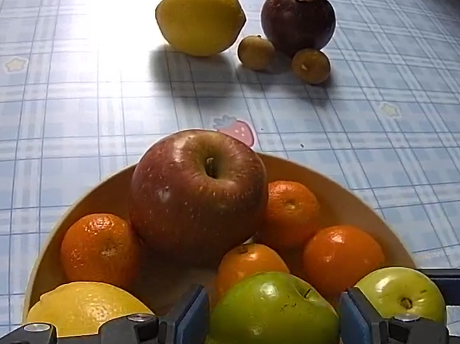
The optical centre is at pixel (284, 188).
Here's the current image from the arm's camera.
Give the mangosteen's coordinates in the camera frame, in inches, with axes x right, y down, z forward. (0.7, -5.0, 13.2)
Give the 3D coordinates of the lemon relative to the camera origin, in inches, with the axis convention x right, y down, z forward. (-2.6, 1.8, 6.0)
